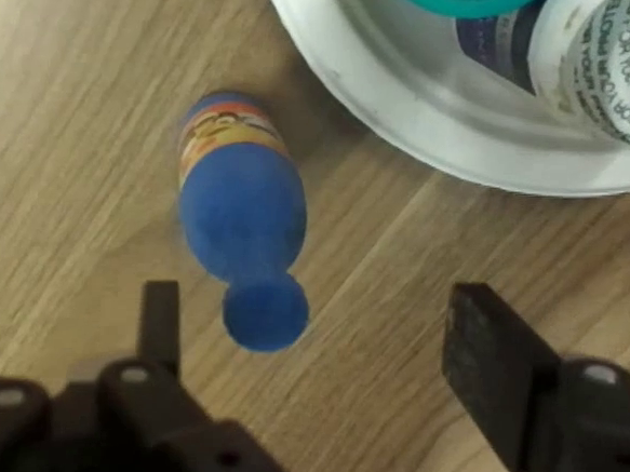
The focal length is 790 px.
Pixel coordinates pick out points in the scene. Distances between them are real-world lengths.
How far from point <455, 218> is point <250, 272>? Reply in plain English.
The direct distance between point <250, 272> and point <455, 218> works out to 13.3 centimetres.
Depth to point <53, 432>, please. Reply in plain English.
Point <53, 432> has a depth from the camera of 11.1 centimetres.
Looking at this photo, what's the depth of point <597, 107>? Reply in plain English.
Measured from the camera, point <597, 107> is 18.1 centimetres away.
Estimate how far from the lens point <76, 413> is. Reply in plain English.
The depth of point <76, 413> is 11.7 centimetres.
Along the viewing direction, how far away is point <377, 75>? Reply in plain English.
The estimated depth of point <377, 75> from the camera is 23.1 centimetres.
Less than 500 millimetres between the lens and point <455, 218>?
Yes
